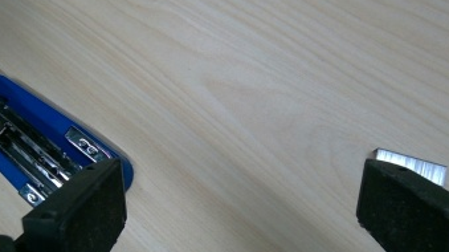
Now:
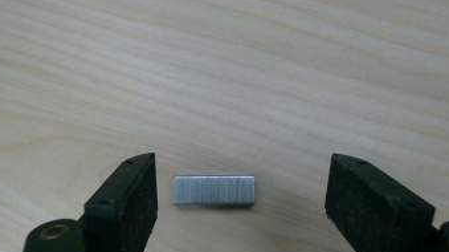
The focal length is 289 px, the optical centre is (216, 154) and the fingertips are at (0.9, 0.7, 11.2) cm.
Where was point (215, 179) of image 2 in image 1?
[413, 161]
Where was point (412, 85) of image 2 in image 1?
out of view
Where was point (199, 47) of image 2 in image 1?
[414, 55]
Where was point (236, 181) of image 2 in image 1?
[432, 167]
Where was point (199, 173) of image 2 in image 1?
[401, 151]
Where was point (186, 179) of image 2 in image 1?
[388, 154]
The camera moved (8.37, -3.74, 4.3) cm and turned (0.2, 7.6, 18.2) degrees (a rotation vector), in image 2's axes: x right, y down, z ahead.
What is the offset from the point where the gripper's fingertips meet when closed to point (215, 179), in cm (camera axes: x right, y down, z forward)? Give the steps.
Same point in image 1: (413, 161)
Lens distortion: small
Corrected for the turn = (413, 161) rotated by (-0.2, -7.6, -18.2) degrees = (355, 110)
Disparity in x = 355 - 215 = 140 px
Pixels from centre = 355 - 216 = 139 px
Depth = (focal length * move right - pixels from centre * move ahead) / disparity = (289 * 8.37 - 139 * 4.3) / 140 = (2418.93 - 597.7) / 140 = 1821.23 / 140 = 13.0 cm
Right of the camera = (x - centre x) * depth / focal length = (215 - 216) * 13.0 / 289 = 0.0 cm
Down from the camera = (y - centre y) * depth / focal length = (179 - 154) * 13.0 / 289 = 1.1 cm
Offset = (right, down, depth) - fingertips = (0.0, 1.1, 13.0) - (0.9, 0.7, 11.2) = (-0.9, 0.4, 1.8) cm
Would the fingertips close on that exact spot? no
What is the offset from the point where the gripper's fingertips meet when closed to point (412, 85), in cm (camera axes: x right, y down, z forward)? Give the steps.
Same point in image 1: out of view, so can't triangulate
Depth ≈ 13.6 cm
Right of the camera = (x - centre x) * depth / focal length = (412 - 216) * 13.6 / 289 = 9.2 cm
Down from the camera = (y - centre y) * depth / focal length = (85 - 154) * 13.6 / 289 = -3.2 cm
Offset = (right, down, depth) - fingertips = (9.2, -3.2, 13.6) - (0.9, 0.7, 11.2) = (8.3, -3.9, 2.4) cm
Would the fingertips close on that exact spot? no
